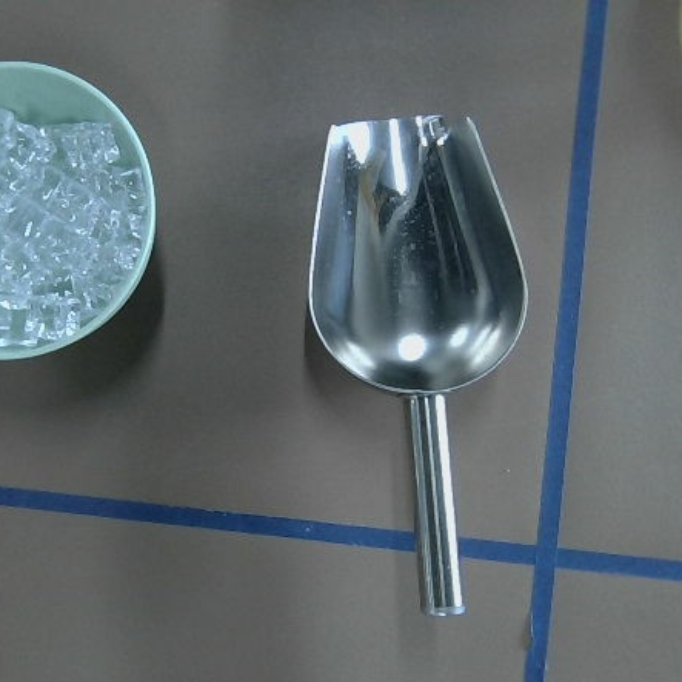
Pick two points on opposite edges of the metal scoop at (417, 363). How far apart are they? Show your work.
True size ≈ 21.3 cm
Edge pixels: (417, 117), (417, 551)
Apparent size = 551 − 117 = 434 px
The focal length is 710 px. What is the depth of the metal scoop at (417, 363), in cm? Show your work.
Distance from the camera = focal length × true size ÷ apparent size = 710 × 21.3 ÷ 434 = 34.8 cm
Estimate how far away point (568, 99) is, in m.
0.365
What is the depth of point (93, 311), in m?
0.330
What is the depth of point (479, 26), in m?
0.369
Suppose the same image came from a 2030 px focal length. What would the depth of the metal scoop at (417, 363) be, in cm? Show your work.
Distance from the camera = focal length × true size ÷ apparent size = 2030 × 21.3 ÷ 434 = 99.6 cm
